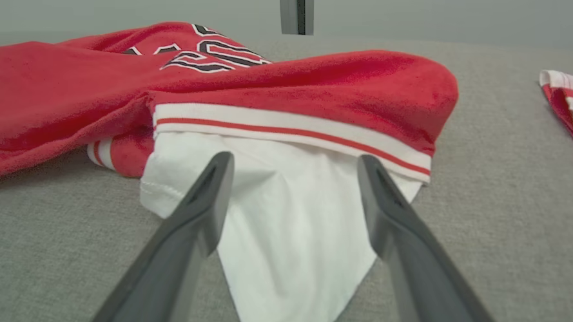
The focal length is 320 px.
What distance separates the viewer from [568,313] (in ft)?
0.423

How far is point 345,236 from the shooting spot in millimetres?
155

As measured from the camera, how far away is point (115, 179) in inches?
7.79

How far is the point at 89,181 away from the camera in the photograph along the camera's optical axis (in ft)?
0.650

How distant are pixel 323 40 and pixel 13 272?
33.2cm

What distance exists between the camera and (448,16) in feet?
1.942

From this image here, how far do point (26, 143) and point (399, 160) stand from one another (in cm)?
22.3

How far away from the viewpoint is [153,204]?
6.55 inches

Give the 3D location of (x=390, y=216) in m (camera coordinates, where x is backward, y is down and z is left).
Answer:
(-0.080, 0.014, -0.027)

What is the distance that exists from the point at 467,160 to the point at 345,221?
0.096 meters

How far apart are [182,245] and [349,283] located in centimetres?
9.4

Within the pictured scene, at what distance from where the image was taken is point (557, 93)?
0.224 m

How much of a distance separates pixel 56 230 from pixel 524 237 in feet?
0.808

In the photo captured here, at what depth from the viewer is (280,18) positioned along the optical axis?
661 millimetres

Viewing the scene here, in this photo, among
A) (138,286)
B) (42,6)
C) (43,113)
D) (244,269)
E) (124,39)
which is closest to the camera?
(138,286)

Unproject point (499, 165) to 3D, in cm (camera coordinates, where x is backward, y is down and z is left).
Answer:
(-18.9, 0.3, -13.2)

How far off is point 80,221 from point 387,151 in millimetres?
174

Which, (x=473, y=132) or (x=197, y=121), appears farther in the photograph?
(x=473, y=132)

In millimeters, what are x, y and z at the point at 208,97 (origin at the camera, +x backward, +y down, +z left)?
(-178, -36, 44)

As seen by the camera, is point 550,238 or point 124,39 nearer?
point 550,238

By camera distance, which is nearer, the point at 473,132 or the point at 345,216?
the point at 345,216

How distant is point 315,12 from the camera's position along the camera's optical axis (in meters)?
0.644

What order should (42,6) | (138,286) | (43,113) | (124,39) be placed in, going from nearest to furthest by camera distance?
(138,286)
(43,113)
(124,39)
(42,6)
